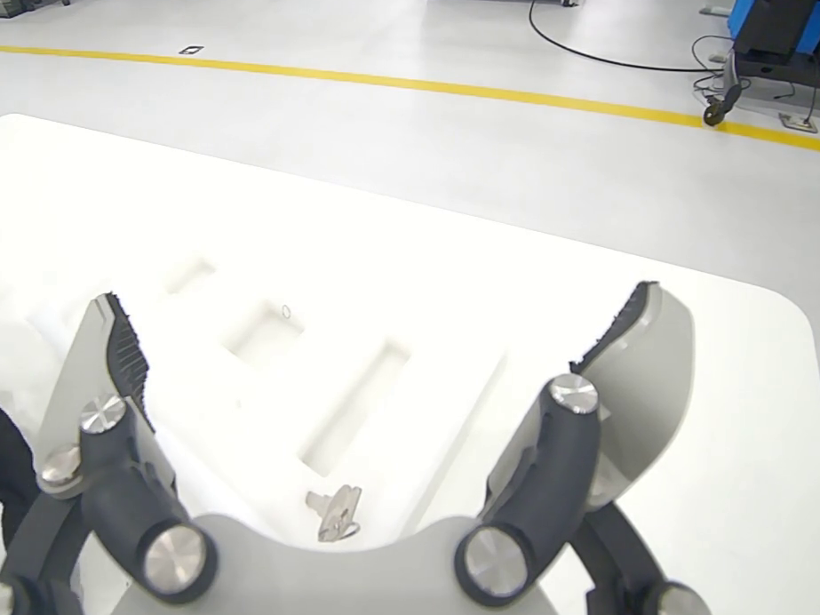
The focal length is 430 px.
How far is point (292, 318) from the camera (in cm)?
31.1
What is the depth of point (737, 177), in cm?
130.7
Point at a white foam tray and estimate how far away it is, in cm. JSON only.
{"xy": [459, 395], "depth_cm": 24.7}
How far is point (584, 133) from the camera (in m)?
1.547
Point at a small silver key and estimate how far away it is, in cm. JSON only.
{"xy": [333, 514], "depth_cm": 21.6}
